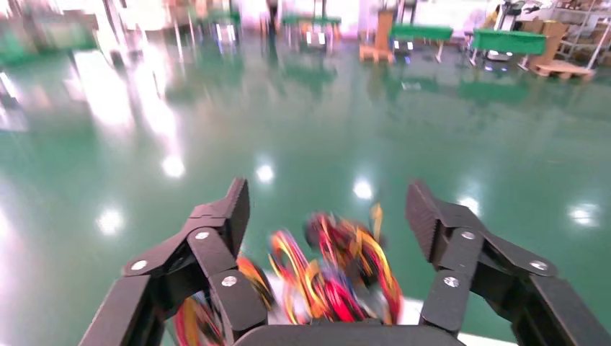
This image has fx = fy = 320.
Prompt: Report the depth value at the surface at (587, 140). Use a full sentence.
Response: The surface at (587, 140) is at a depth of 10.2ft.

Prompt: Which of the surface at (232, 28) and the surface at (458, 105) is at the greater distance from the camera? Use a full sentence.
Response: From the camera's viewpoint, the farther of the surface at (232, 28) and the surface at (458, 105) is the surface at (232, 28).

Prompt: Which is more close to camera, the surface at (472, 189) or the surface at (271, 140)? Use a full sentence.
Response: From the camera's viewpoint, the closer of the surface at (472, 189) and the surface at (271, 140) is the surface at (472, 189).

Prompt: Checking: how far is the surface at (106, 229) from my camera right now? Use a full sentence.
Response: The range from the camera to the surface at (106, 229) is 5.9ft.

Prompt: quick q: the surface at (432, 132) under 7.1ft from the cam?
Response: no

